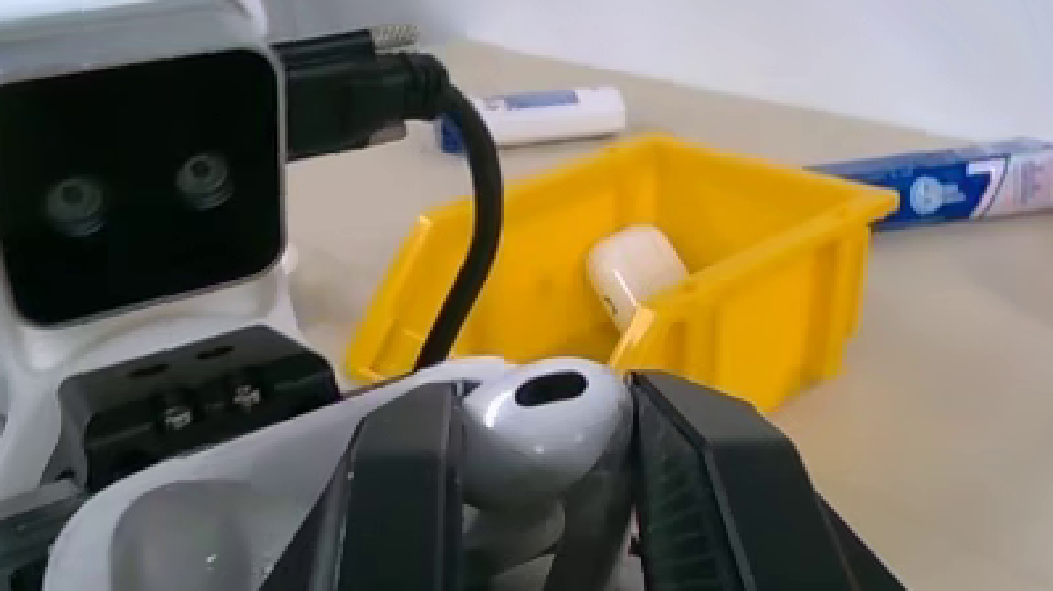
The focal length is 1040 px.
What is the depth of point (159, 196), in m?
0.147
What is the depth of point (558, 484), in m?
0.094
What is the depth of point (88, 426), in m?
0.140
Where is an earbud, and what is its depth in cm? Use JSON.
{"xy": [542, 423], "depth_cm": 9.3}
